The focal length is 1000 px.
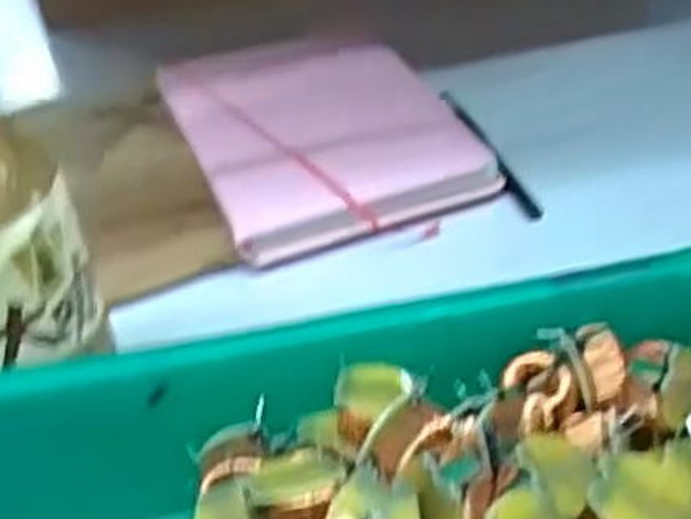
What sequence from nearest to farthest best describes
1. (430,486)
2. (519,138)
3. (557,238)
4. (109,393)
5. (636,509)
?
(636,509) < (430,486) < (109,393) < (557,238) < (519,138)

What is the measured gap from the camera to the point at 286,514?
0.303 meters

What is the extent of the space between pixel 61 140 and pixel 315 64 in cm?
16.3

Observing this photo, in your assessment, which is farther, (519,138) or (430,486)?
(519,138)

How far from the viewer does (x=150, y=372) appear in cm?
35.2

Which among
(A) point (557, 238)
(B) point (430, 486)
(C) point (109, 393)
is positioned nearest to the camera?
(B) point (430, 486)

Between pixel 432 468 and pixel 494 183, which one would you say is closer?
pixel 432 468

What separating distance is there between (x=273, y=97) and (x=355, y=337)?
0.912ft

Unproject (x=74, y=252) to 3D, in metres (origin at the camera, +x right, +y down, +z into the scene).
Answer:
(-0.098, -0.003, 0.365)

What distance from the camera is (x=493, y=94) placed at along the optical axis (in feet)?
2.129

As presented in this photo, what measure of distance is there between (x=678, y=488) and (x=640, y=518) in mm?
13

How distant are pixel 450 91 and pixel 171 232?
0.209 meters

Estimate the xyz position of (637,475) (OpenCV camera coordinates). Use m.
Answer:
(0.078, 0.058, 0.264)

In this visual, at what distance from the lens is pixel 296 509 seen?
301mm

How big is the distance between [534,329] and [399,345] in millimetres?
49

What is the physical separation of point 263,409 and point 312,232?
16.6cm

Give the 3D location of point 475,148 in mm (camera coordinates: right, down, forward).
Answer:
(70, -60, 534)

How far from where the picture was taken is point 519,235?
0.507 metres

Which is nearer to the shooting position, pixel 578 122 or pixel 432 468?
pixel 432 468

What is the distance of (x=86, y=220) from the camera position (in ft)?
1.838

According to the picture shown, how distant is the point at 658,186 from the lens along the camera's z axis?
1.830 ft

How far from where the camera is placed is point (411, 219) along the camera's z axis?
1.711 ft

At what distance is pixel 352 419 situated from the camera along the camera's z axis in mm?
339
